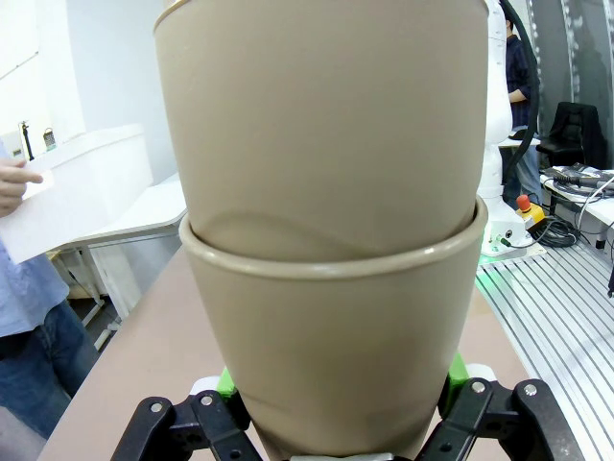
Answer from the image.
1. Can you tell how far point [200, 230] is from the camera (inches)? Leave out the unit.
3.0
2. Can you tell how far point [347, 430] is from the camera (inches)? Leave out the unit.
3.4
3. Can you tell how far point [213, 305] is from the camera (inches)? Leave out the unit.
3.1
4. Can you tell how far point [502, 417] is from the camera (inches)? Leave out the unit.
3.1
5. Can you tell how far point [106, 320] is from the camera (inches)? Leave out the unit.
86.2
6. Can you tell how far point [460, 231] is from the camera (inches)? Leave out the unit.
2.8
